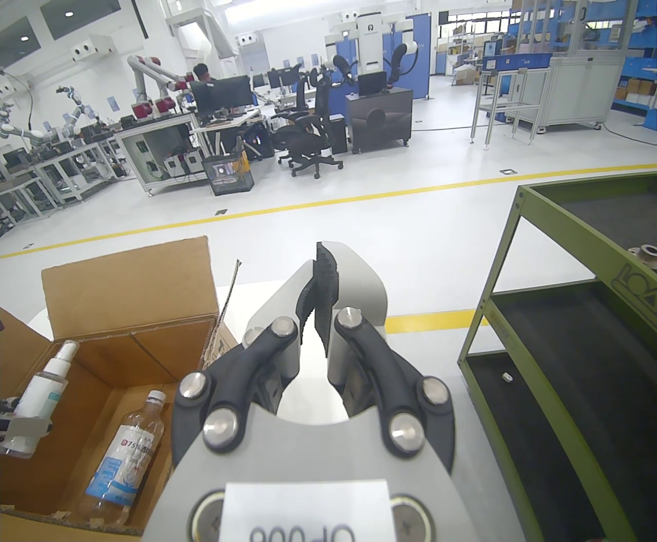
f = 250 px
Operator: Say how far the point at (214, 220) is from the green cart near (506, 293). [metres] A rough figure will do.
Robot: 2.4 meters
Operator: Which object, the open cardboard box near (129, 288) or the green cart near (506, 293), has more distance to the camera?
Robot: the green cart
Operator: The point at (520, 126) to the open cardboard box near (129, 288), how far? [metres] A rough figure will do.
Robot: 4.5 meters
